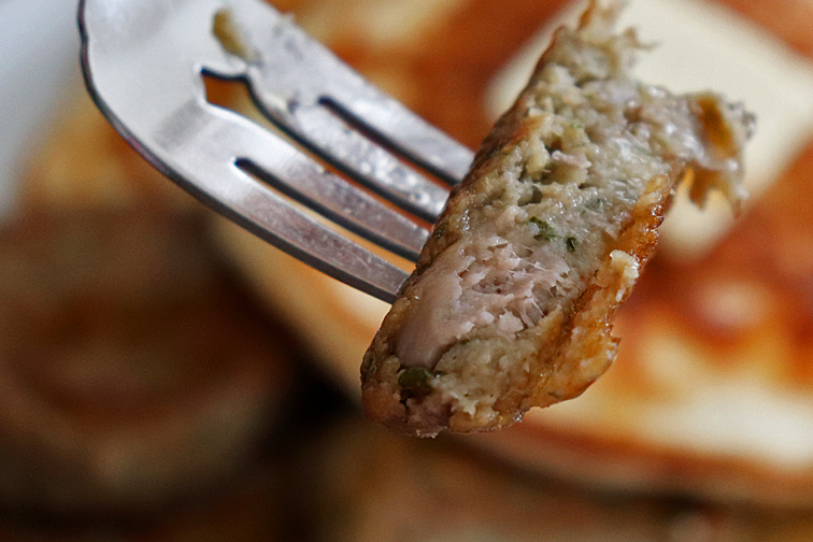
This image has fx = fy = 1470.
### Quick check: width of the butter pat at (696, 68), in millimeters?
roughly 32 millimeters

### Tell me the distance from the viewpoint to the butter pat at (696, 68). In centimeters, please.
The butter pat at (696, 68) sits about 18.8 centimeters away.

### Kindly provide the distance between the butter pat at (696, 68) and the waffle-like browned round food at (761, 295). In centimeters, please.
roughly 3.0 centimeters

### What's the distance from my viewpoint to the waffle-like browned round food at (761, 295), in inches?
The waffle-like browned round food at (761, 295) sits about 7.2 inches away.

